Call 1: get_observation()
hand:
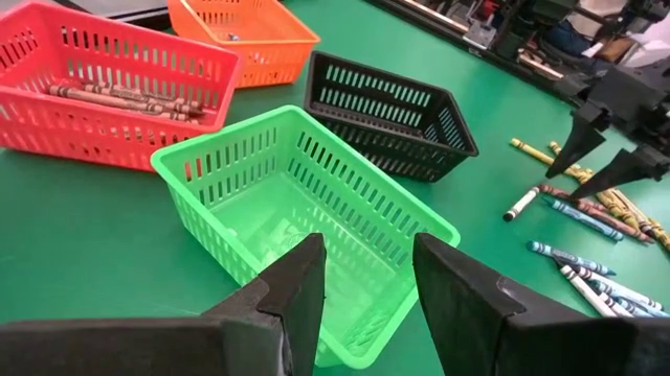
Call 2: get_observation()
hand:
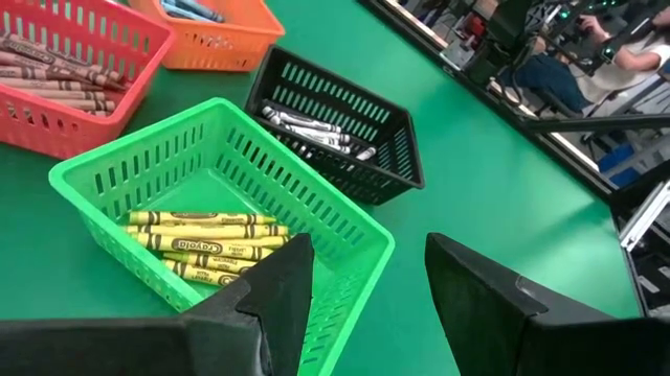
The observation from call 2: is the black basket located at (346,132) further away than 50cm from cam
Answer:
no
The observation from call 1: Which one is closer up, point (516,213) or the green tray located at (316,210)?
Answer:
The nearer one is the green tray located at (316,210).
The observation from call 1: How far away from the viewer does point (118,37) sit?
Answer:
Close to 25.8cm.
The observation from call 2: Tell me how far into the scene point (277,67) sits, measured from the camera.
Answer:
Around 31.6cm.
